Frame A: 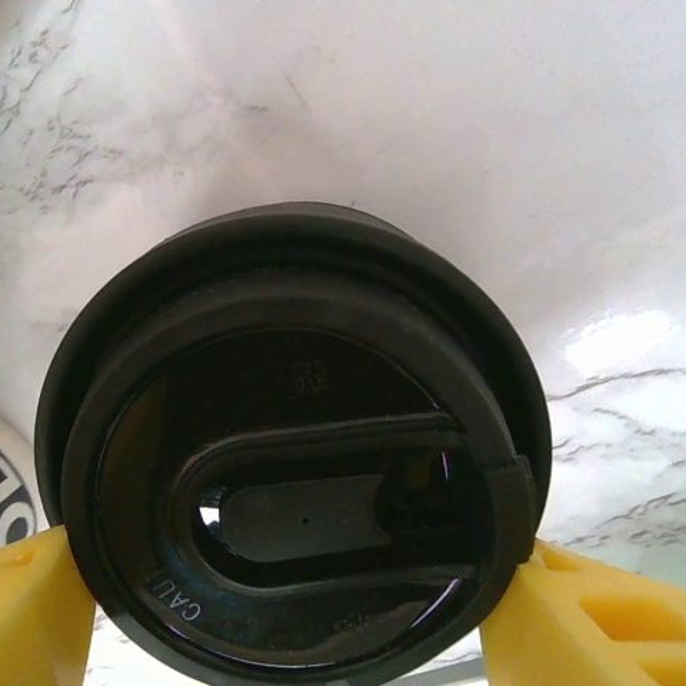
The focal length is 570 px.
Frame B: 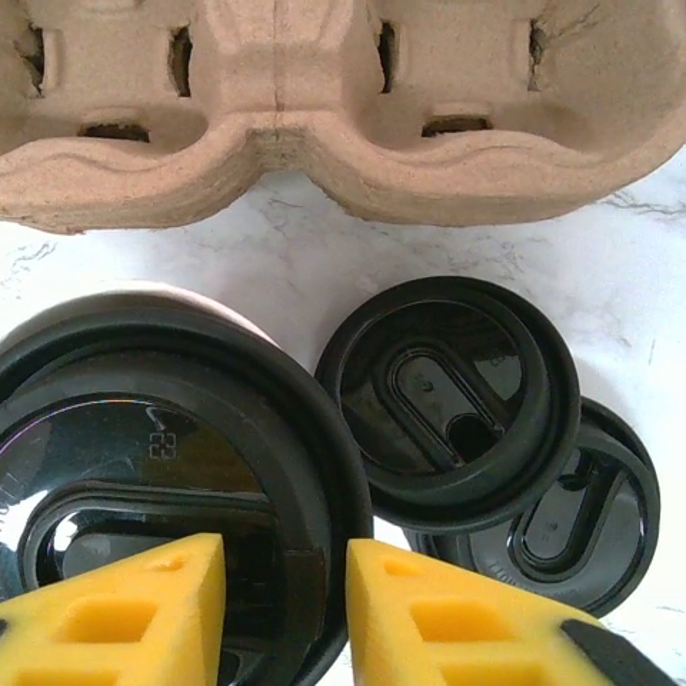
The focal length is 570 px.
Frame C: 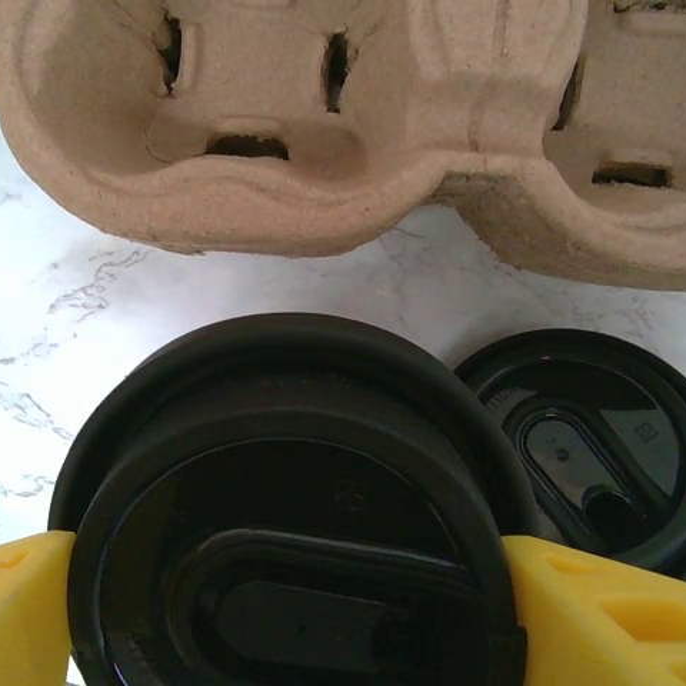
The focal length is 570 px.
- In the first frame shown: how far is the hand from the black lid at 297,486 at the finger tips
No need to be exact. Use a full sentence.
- The distance from the fingertips to the black lid at 297,486 is 0.02 m.
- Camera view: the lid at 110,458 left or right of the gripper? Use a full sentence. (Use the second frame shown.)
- To bring the tool in line with the lid at 110,458, nudge it left.
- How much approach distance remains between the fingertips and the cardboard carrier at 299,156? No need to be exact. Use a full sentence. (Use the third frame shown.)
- The forward offset of the cardboard carrier at 299,156 from the gripper's fingertips along the gripper's axis is 0.10 m.
